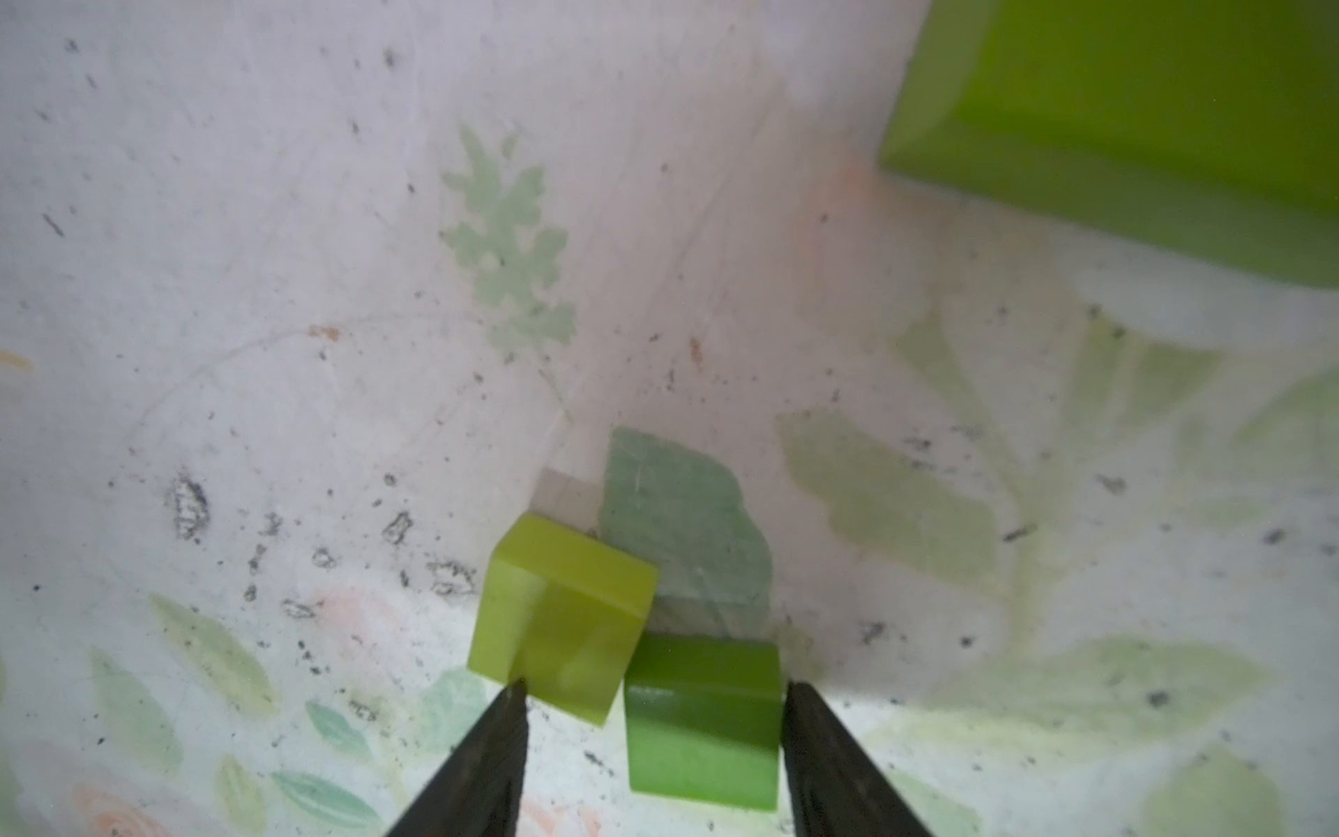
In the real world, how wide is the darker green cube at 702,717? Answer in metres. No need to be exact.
roughly 0.03 metres

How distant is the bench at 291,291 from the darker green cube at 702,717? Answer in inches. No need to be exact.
roughly 4 inches

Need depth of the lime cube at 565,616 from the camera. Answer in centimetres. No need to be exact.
roughly 9 centimetres

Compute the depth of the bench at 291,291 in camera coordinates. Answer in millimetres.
roughly 91 millimetres

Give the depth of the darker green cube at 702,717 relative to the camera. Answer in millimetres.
roughly 89 millimetres

